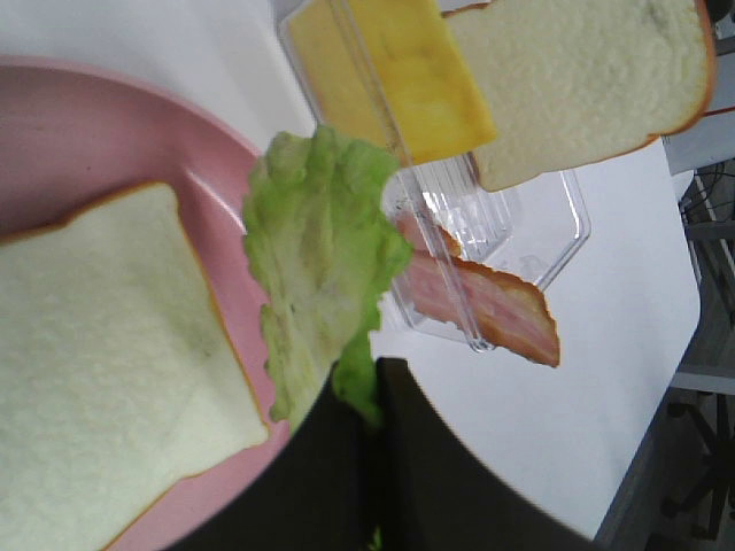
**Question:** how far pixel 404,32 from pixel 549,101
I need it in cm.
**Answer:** 12.1

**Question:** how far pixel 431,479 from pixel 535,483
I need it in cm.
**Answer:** 36.5

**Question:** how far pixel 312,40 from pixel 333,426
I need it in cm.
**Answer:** 20.5

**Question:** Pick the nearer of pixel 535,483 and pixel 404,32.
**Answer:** pixel 404,32

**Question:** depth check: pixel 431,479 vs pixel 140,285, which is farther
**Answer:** pixel 140,285

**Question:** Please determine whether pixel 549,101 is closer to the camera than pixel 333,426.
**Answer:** No.

